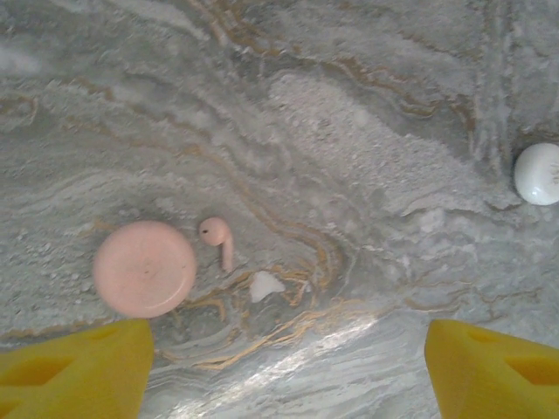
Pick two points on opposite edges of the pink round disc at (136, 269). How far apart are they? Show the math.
True size ≈ 4.8 cm
Edges: (93, 269), (196, 269)
Size in pixels = 196 - 93 = 103 px
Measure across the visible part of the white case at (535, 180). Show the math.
True size ≈ 4.8 cm
Edges: (535, 144), (535, 204)
Size in pixels = 204 - 144 = 60 px
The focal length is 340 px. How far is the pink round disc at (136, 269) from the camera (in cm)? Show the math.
Depth = focal length * true size / size in pixels = 340 * 4.8 / 103 = 15.8 cm
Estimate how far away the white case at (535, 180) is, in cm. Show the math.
Depth = focal length * true size / size in pixels = 340 * 4.8 / 60 = 27.2 cm
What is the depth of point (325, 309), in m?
0.223
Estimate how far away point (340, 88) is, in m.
0.225
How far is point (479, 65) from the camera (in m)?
0.265
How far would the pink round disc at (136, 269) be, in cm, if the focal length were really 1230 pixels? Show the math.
Depth = focal length * true size / size in pixels = 1230 * 4.8 / 103 = 57.3 cm
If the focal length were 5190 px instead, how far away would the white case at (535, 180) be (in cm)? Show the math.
Depth = focal length * true size / size in pixels = 5190 * 4.8 / 60 = 415.2 cm
